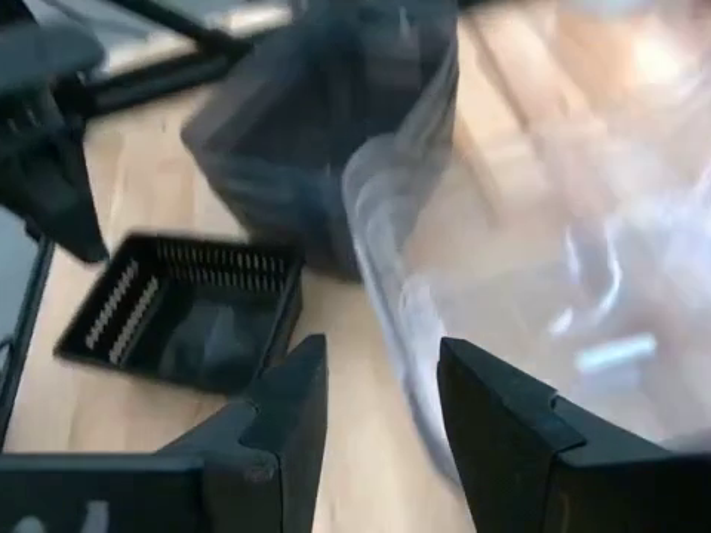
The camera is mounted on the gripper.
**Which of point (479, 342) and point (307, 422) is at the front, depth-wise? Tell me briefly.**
Point (307, 422), I think.

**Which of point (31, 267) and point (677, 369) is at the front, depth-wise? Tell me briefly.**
Point (677, 369), I think.

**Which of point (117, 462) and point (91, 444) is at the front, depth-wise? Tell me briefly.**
Point (117, 462), I think.

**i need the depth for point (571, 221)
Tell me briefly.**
Maybe 374 millimeters.

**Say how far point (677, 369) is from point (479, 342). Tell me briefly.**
My estimate is 118 millimeters.

